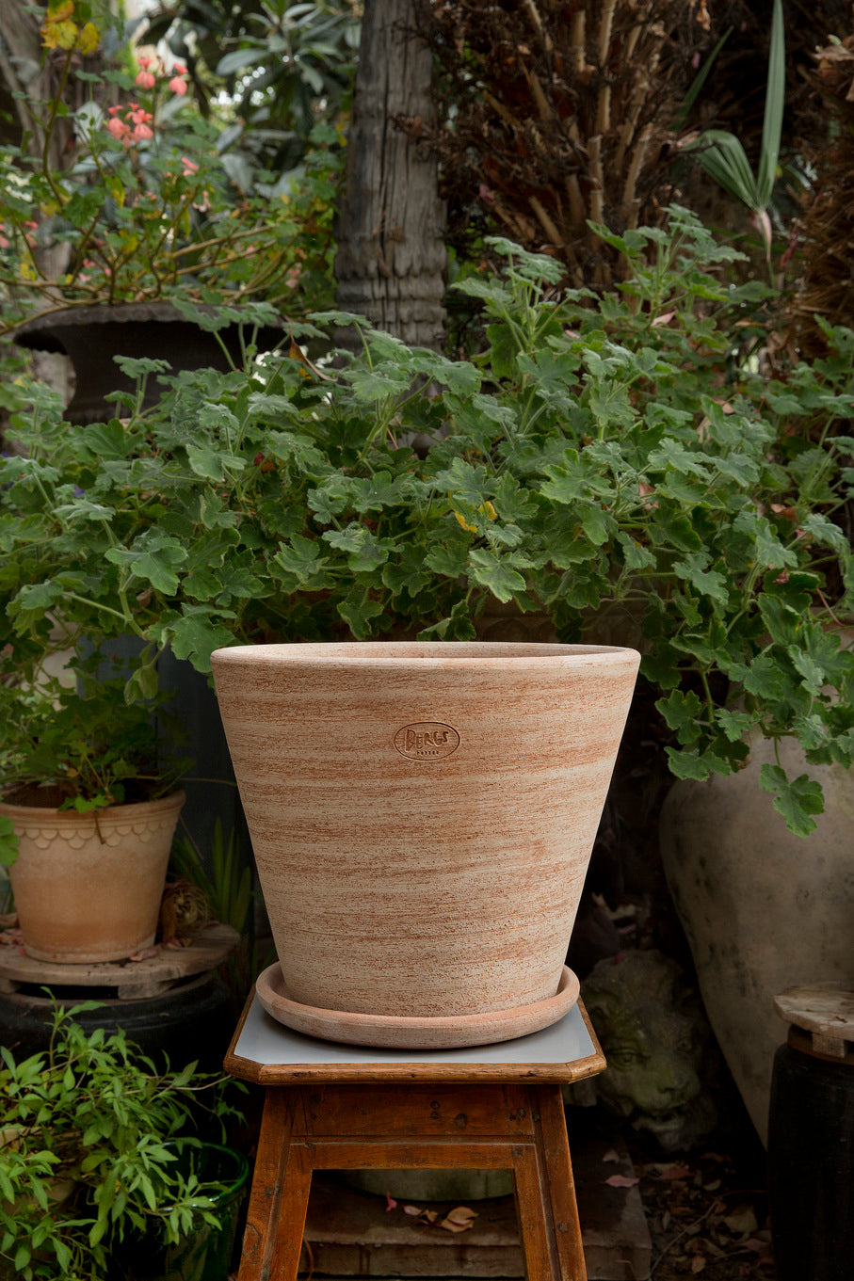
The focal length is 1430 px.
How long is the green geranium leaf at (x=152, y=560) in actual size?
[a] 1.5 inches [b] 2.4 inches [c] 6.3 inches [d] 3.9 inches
b
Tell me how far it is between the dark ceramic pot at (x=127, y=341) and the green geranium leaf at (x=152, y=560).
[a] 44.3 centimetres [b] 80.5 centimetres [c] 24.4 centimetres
b
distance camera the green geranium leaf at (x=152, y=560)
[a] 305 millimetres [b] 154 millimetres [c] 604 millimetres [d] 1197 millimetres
d
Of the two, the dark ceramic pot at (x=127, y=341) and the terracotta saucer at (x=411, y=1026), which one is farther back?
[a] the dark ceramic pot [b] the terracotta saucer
a
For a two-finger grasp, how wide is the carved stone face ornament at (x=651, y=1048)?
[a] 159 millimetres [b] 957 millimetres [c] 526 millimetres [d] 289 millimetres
a
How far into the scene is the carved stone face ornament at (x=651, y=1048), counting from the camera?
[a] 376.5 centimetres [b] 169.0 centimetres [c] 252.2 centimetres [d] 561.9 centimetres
b
